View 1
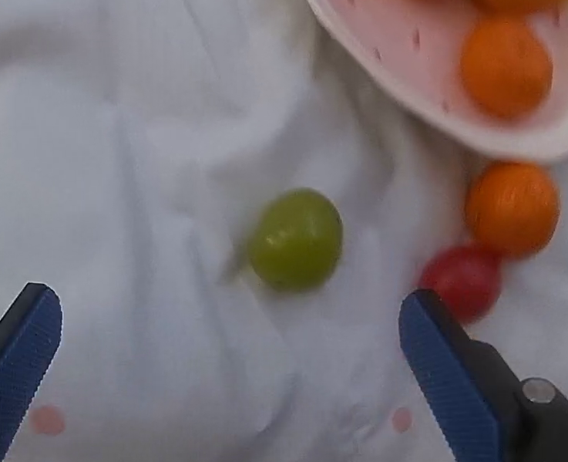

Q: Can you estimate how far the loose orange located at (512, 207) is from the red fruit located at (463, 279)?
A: It comes to 3.3 cm.
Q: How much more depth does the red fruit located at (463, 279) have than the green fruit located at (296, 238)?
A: Something like 2.4 cm.
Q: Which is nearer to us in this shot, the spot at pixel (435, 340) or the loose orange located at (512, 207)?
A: The spot at pixel (435, 340) is closer.
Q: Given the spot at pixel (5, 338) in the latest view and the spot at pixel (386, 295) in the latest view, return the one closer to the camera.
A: Closer: the spot at pixel (5, 338) in the latest view
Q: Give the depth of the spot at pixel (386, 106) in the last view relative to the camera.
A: Estimated at 18.4 cm.
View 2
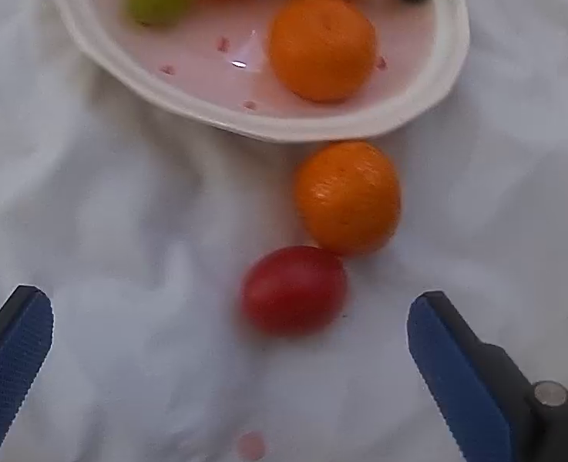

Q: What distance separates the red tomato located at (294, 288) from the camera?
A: The camera is 15.8 cm from the red tomato located at (294, 288).
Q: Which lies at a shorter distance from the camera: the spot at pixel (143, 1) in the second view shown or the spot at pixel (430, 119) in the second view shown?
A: Going with the spot at pixel (143, 1) in the second view shown.
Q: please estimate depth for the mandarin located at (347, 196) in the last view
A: It's about 15.8 cm away.
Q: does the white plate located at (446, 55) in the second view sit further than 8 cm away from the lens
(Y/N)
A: Y
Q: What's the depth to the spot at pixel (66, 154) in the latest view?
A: It's about 15.7 cm away.
